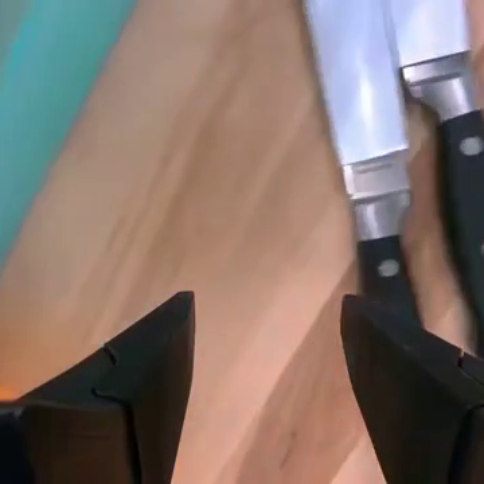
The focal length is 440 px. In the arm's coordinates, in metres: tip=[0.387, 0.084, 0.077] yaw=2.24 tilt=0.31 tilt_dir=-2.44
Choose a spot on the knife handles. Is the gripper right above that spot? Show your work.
Knife handles: at (476, 230)
Where the gripper would land: (258, 286)
Offset right in the picture: about 0.075 m
Offset up in the picture: about 0.022 m
Picture right, in the arm's axes = (cos(yaw), sin(yaw)) = (cos(2.24), sin(2.24)) = (-0.620, 0.784)
Picture up, in the arm's axes = (-sin(yaw), cos(yaw)) = (-0.784, -0.620)
Move = offset right * picture right + offset up * picture up = 0.075 * (-0.620, 0.784) + 0.022 * (-0.784, -0.620) = (-0.064, 0.045) m
Target = tip + move = (0.387, 0.084) + (-0.064, 0.045) = (0.323, 0.129) m
Length of the move = sqrt((-0.064)^2 + 0.045^2) = 0.078 m
Lined up (within 0.02 m)? 0.078 >= 0.02, so no
